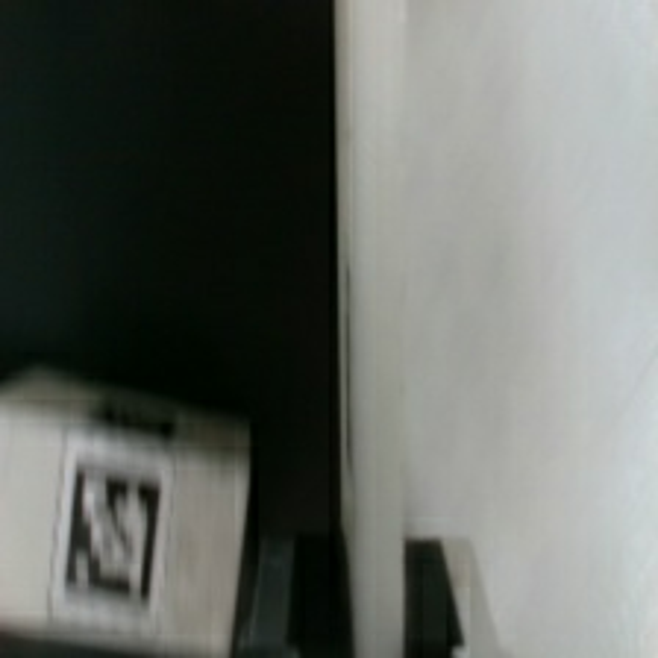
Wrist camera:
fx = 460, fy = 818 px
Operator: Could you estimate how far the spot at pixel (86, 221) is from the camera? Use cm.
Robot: around 13.6 cm
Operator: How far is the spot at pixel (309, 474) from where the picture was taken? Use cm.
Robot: around 15.1 cm
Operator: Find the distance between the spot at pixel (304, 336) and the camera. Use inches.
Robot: around 5.8 in
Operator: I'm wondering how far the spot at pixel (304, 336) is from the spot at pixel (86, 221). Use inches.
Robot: around 2.6 in
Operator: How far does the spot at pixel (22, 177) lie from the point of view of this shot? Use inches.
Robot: around 5.2 in
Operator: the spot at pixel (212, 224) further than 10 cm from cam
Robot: yep
